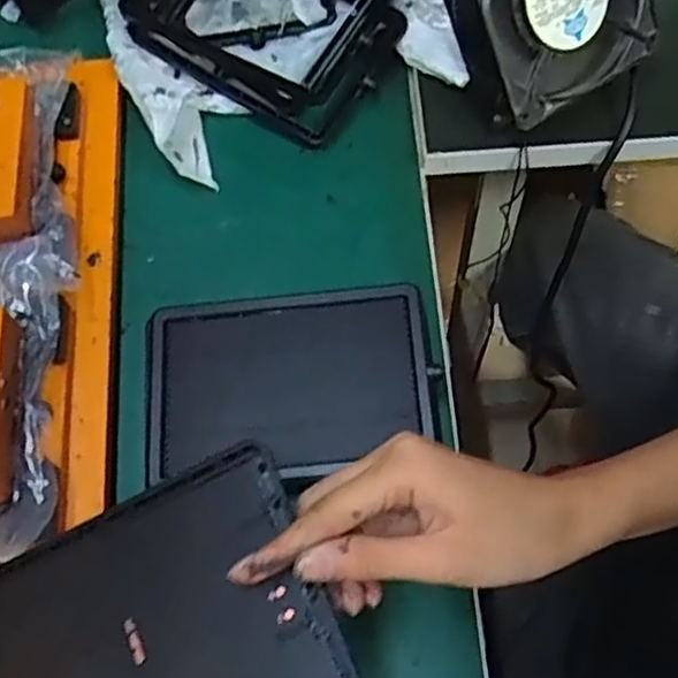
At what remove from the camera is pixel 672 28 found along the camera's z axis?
0.558 meters

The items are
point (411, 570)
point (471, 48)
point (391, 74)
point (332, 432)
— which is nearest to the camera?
point (411, 570)

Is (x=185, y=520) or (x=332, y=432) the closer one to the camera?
(x=185, y=520)

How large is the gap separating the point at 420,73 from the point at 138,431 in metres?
0.312

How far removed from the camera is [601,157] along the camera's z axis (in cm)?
51.1

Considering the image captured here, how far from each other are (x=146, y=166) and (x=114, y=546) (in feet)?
0.891

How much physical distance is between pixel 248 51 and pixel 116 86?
0.099 m

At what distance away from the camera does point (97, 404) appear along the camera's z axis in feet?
1.419

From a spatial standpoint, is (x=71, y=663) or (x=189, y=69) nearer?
(x=71, y=663)

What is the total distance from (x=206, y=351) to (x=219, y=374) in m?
0.018

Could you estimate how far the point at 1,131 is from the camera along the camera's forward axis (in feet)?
1.507

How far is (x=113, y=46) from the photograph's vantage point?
54.4 cm

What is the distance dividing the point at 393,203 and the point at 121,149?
7.19 inches

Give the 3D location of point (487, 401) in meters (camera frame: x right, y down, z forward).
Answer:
(0.228, 0.098, 1.126)

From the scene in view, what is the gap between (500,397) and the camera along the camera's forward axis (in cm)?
111.8

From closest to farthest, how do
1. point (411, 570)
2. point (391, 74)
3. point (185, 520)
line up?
1. point (411, 570)
2. point (185, 520)
3. point (391, 74)

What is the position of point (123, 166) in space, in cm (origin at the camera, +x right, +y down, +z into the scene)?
(-14.1, -11.1, 51.0)

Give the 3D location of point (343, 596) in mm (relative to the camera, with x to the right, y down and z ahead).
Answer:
(2, 109, 305)

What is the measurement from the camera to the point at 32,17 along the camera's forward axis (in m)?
0.595

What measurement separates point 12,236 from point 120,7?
0.653 ft

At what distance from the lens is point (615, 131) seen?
502 millimetres

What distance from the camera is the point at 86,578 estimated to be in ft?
1.081
